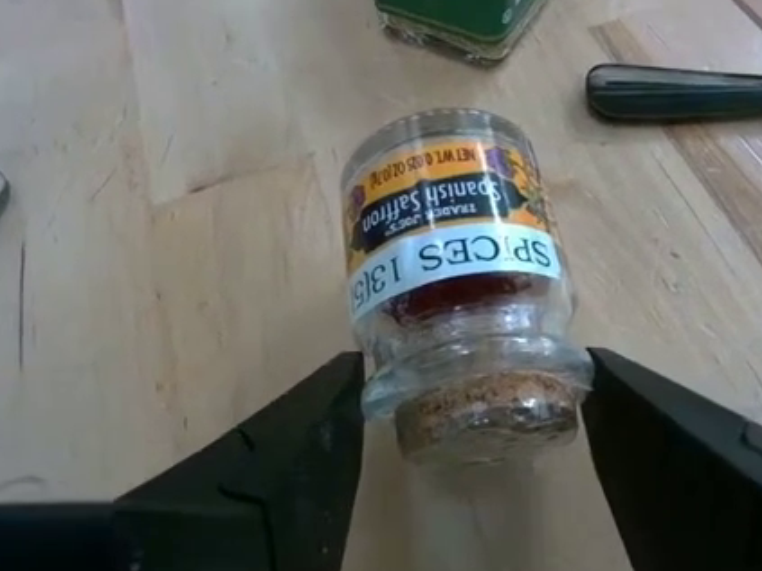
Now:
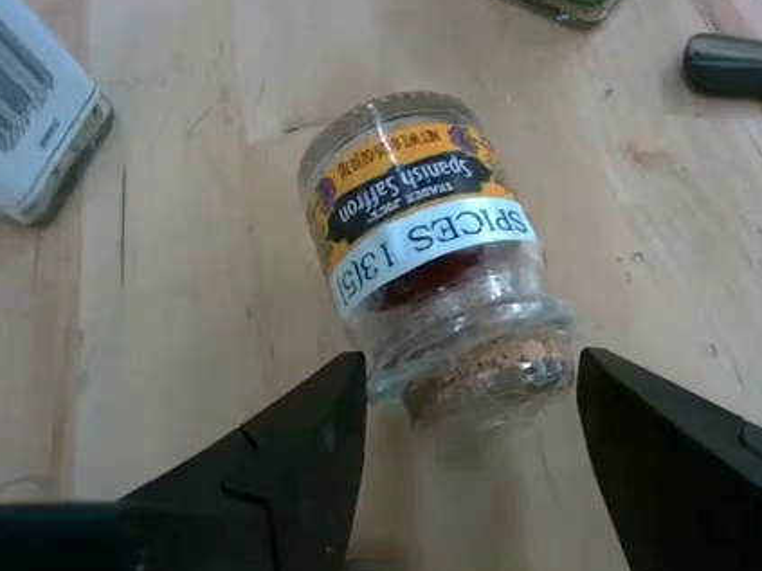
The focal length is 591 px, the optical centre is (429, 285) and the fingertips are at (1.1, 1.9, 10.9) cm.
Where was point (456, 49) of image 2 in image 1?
[365, 96]
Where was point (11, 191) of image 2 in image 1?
out of view
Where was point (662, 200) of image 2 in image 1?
[574, 230]
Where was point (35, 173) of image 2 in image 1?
out of view
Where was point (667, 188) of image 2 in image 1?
[578, 217]
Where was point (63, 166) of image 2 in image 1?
out of view
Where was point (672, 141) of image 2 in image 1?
[581, 170]
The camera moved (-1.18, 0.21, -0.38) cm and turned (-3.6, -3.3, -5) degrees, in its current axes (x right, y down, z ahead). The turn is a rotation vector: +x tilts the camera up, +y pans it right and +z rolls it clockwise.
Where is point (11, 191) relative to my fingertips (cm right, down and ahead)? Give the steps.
Same point in image 1: out of view, so can't triangulate
Estimated depth ≈ 14.1 cm
Right of the camera = (x − centre x) × depth / focal length = (11 − 429) × 14.1 / 591 = -10.0 cm
Down from the camera = (y − centre y) × depth / focal length = (191 − 285) × 14.1 / 591 = -2.2 cm
From the fingertips = (right, down, depth) − fingertips = (-10.0, -2.2, 14.1) − (1.1, 1.9, 10.9) = (-11.1, -4.1, 3.2) cm
Between the fingers? no
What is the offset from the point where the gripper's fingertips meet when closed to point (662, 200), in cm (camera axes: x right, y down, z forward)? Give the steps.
Same point in image 1: (574, 230)
Lens distortion: small
Corrected for the turn = (574, 230) rotated by (3.6, 3.3, 5) degrees = (618, 206)
Parallax in x = 618 − 662 = -44 px
Pixels from centre = 618 − 429 = 189 px
Depth = (focal length × move right − pixels from centre × move ahead) / parallax = (591 × (-1.18) − 189 × (-0.38)) / (-44) = (-697.38 − (-71.82)) / (-44) = -625.56 / (-44) = 14.2 cm
Right of the camera = (x − centre x) × depth / focal length = (662 − 429) × 14.2 / 591 = 5.6 cm
Down from the camera = (y − centre y) × depth / focal length = (200 − 285) × 14.2 / 591 = -2.0 cm
From the fingertips = (right, down, depth) − fingertips = (5.6, -2.0, 14.2) − (1.1, 1.9, 10.9) = (4.5, -3.9, 3.3) cm
Between the fingers? no
